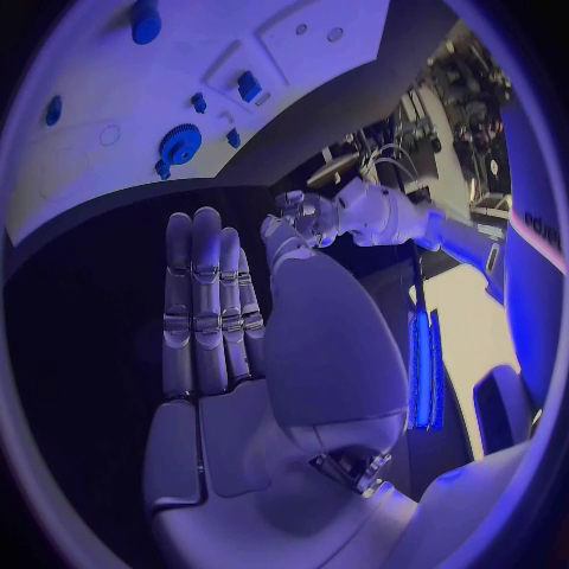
(1) Between the spot at pixel (419, 281) and the gear at (179, 145), what's closest to the camera?
Solution: the gear at (179, 145)
